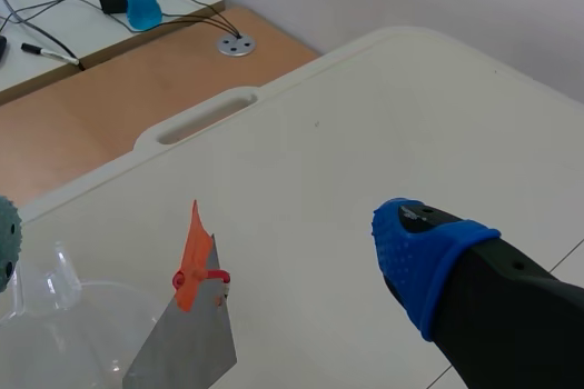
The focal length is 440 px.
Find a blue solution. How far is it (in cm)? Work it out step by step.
Pixel: (142, 7)
Endpoints: (128, 4), (156, 3)
Size in the image = sqrt((156 - 128)^2 + (4 - 3)^2) = 28 px
Real size ≈ 5.5 cm
Distance from the camera = focal length * real size / size in the image = 440 * 5.5 / 28 = 86.4 cm
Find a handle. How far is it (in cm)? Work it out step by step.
Pixel: (179, 127)
Endpoints: (135, 149), (257, 88)
Size in the image = sqrt((257 - 135)^2 + (149 - 88)^2) = 136 px
Real size ≈ 12.8 cm
Distance from the camera = focal length * real size / size in the image = 440 * 12.8 / 136 = 41.4 cm
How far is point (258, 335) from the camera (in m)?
0.269
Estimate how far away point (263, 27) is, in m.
0.864
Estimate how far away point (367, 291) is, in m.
0.283
